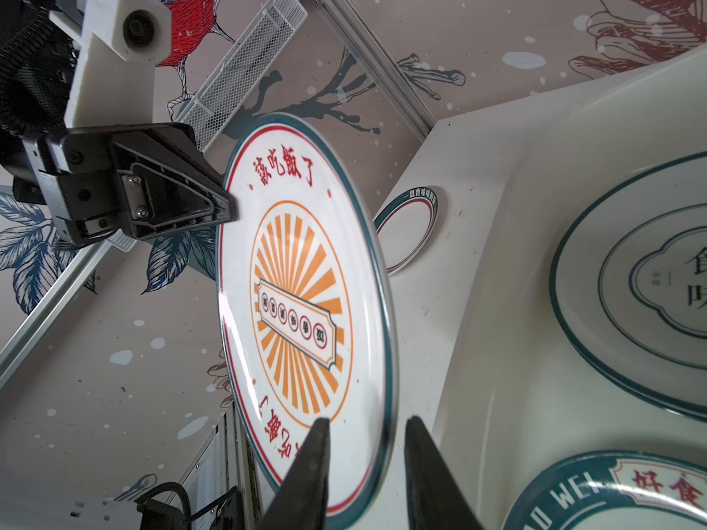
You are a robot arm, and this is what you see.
depth of the spot at pixel (620, 298)
(Unit: m)
Approximately 0.215 metres
Is the spot at pixel (623, 169) farther from the camera than the spot at pixel (255, 486), or is it the other way around?
The spot at pixel (255, 486)
What's the camera depth reading for the spot at pixel (311, 482) (m)?
Approximately 0.069 metres
Tell me how far into the scene the spot at pixel (669, 271) sits, measured from the camera. (Unit: m)
Approximately 0.201 metres
Which one is closer up, the spot at pixel (693, 367) or the spot at pixel (545, 296)?
The spot at pixel (693, 367)
